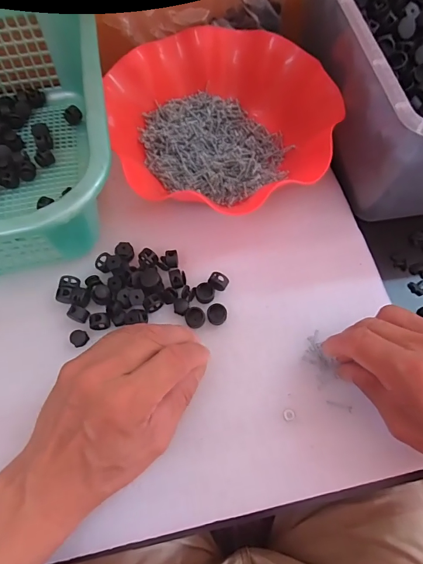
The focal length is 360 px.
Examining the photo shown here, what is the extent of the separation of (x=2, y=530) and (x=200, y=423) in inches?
5.39

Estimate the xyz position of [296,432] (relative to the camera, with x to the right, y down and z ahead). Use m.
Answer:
(0.065, 0.115, 0.278)

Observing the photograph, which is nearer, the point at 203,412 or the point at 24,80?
the point at 203,412

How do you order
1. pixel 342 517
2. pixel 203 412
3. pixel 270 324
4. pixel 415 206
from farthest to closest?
1. pixel 342 517
2. pixel 415 206
3. pixel 270 324
4. pixel 203 412

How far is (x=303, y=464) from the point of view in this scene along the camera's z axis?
0.881 ft

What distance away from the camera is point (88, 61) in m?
0.31

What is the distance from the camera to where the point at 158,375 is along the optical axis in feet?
0.70

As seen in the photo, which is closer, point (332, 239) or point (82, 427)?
point (82, 427)

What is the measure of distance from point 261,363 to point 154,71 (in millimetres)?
318

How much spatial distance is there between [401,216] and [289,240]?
0.369ft

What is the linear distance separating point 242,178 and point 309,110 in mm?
106

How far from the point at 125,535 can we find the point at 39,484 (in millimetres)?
82

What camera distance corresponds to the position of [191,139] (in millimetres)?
369

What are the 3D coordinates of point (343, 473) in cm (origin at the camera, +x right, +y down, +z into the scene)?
(9.6, 14.0, 26.4)

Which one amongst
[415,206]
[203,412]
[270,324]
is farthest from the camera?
[415,206]

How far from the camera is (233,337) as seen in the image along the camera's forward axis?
0.31 m

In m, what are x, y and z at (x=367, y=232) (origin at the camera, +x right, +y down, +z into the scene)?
(0.156, -0.050, 0.362)

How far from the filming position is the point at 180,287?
31.7 centimetres

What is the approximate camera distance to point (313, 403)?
0.937 ft

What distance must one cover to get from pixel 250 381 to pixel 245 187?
0.18 metres

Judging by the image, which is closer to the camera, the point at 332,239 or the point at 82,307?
the point at 82,307

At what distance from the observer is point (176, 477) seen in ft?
0.88

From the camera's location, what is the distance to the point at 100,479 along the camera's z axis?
0.686 ft
